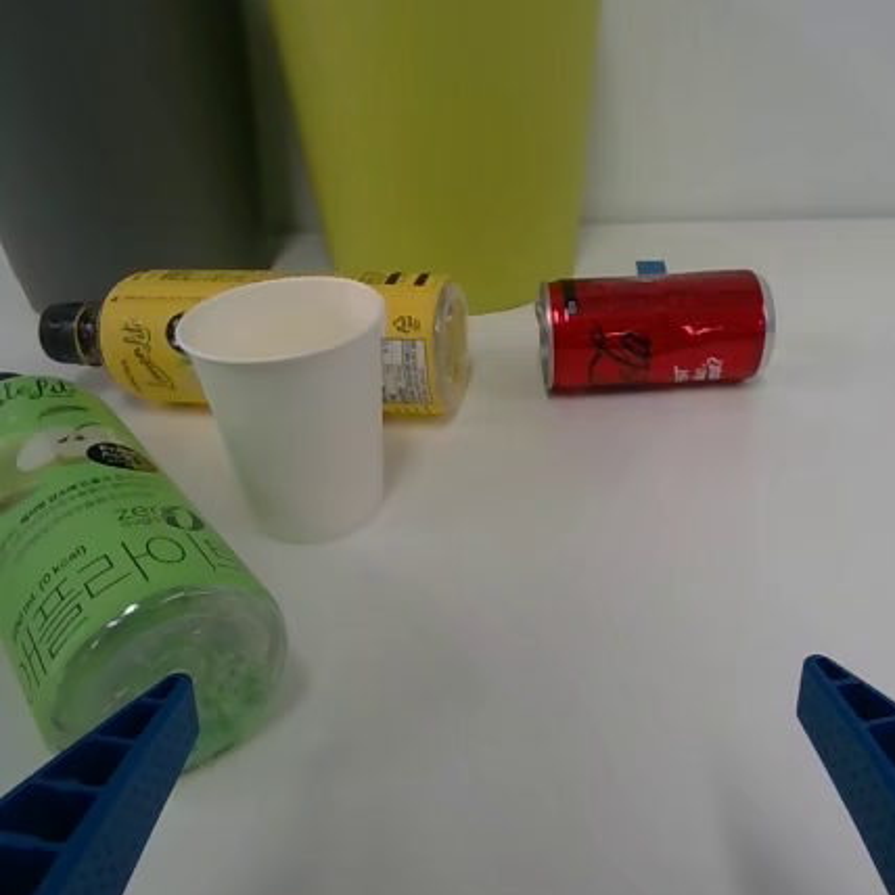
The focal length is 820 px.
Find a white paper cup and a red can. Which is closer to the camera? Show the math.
White paper cup: pixel (293, 404), depth ≈ 26.7 cm
Red can: pixel (655, 331), depth ≈ 37.2 cm
Depths: 26.7 < 37.2
Closer to the camera: white paper cup
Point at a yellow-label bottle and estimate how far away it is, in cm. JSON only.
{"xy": [145, 327], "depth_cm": 36.8}
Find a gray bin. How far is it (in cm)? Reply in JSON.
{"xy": [113, 97], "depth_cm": 42.8}
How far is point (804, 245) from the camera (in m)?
0.567
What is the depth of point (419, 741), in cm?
23.2
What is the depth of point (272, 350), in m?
0.312
